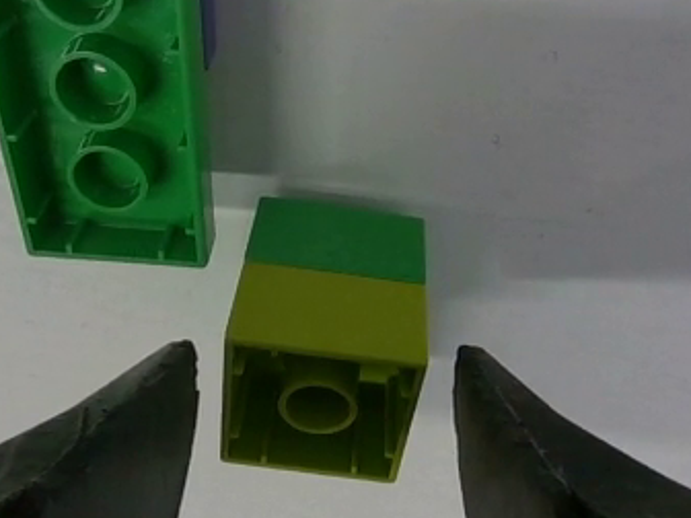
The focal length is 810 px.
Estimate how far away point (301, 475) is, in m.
0.215
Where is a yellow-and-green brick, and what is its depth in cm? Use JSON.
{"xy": [328, 352], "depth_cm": 12.5}
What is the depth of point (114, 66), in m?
0.115
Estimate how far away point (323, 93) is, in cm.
14.3
